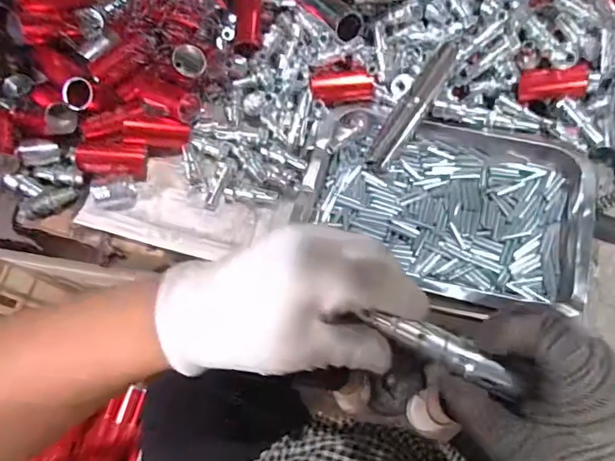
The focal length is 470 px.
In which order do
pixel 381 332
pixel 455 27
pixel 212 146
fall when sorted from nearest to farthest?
pixel 381 332 → pixel 455 27 → pixel 212 146

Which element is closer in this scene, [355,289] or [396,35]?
[355,289]

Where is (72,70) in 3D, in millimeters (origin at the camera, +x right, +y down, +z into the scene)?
(-242, -165, 508)

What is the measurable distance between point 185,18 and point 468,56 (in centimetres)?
28.8

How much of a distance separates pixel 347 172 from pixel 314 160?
0.035 meters

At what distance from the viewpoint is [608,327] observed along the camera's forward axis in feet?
1.244

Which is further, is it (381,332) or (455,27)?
(455,27)

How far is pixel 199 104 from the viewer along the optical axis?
0.497 metres

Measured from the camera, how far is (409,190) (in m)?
0.443

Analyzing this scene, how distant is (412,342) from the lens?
0.262 metres

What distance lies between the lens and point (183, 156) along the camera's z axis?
1.585 ft

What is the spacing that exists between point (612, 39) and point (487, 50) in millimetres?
119

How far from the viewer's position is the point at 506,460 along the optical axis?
234mm

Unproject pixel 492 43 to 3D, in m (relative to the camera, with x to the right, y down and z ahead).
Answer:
(0.174, -0.176, 0.427)

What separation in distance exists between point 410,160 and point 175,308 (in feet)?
0.940

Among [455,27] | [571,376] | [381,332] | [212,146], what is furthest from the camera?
[212,146]

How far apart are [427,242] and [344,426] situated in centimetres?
26.5

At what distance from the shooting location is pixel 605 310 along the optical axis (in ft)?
1.268

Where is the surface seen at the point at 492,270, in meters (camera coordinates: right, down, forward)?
(0.164, 0.035, 0.404)

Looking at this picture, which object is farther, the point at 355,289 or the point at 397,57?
the point at 397,57

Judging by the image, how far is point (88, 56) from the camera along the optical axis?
0.506 m

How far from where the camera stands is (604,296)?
0.391 meters

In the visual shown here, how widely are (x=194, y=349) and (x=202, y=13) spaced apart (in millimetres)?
392
